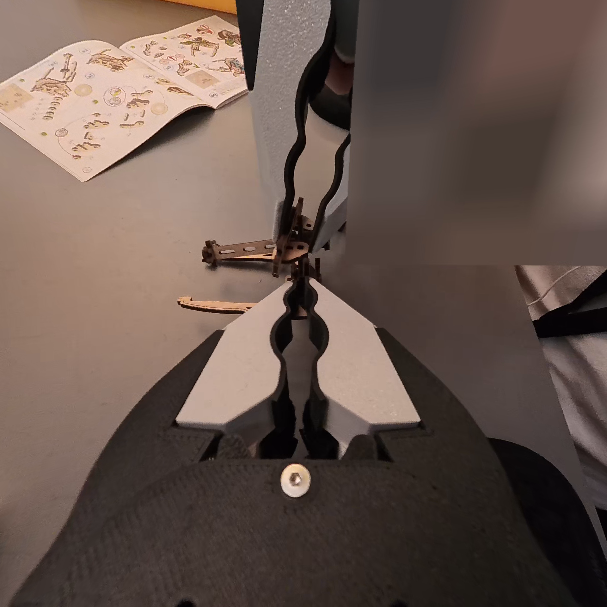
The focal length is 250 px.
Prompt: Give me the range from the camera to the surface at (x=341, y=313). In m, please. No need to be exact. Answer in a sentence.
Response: From the viewpoint of this photo, the surface at (x=341, y=313) is 0.10 m away.

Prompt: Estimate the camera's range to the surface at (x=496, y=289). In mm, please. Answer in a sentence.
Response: Looking through the camera, the surface at (x=496, y=289) is about 224 mm away.

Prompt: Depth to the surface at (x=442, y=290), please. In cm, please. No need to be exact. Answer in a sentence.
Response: Along the camera's viewing axis, the surface at (x=442, y=290) is 22 cm out.

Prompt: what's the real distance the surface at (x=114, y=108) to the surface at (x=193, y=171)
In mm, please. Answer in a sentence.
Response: As the crow flies, the surface at (x=114, y=108) to the surface at (x=193, y=171) is 97 mm.

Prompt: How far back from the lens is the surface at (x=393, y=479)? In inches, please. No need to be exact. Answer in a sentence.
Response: In camera coordinates, the surface at (x=393, y=479) has a depth of 2 in.

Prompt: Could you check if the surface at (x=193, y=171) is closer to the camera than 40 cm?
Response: yes

